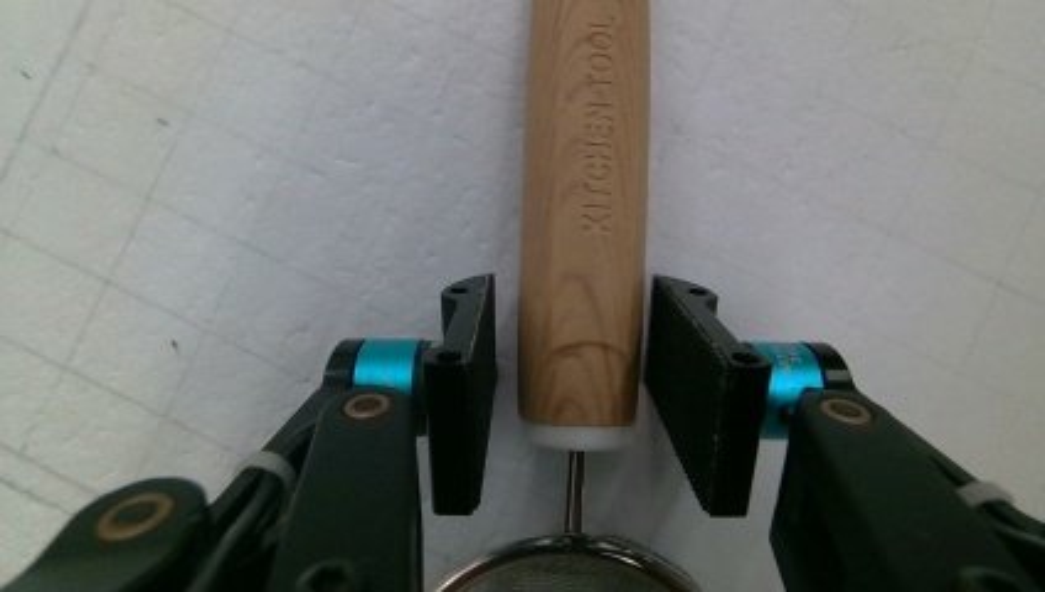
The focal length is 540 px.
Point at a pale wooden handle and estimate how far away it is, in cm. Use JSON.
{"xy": [590, 33], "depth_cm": 8.3}
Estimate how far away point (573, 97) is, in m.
0.083
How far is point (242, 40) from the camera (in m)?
0.113
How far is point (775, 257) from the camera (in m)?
0.108
